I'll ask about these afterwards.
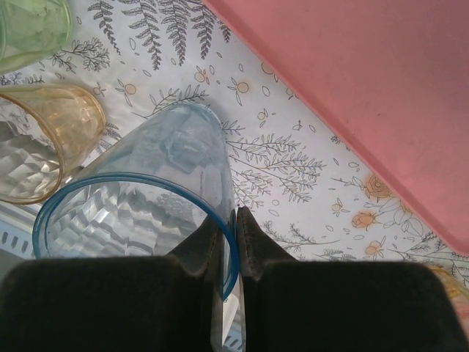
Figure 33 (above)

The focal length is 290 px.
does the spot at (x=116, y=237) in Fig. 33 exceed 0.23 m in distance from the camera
no
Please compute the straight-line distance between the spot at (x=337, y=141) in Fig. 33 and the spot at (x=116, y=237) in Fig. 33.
0.179 m
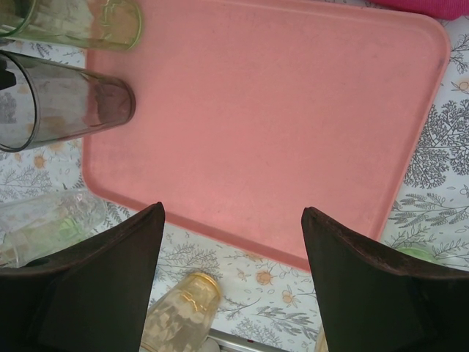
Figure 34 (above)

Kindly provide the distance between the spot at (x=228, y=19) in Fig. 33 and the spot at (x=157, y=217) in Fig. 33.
0.140 m
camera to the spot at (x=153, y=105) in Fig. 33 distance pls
0.231 m
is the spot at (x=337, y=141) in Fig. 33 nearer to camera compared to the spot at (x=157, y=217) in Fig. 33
no
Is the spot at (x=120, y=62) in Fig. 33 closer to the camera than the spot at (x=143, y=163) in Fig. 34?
yes
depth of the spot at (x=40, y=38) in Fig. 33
0.171 m
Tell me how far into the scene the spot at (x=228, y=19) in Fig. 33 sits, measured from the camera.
0.196 m
